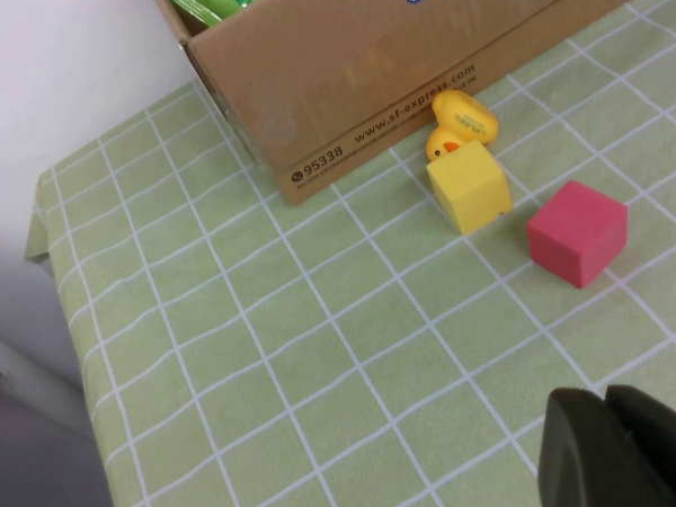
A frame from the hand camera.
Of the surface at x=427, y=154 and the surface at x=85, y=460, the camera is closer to the surface at x=427, y=154.
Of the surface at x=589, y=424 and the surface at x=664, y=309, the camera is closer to the surface at x=589, y=424.
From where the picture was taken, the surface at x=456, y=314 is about 0.411 m away.
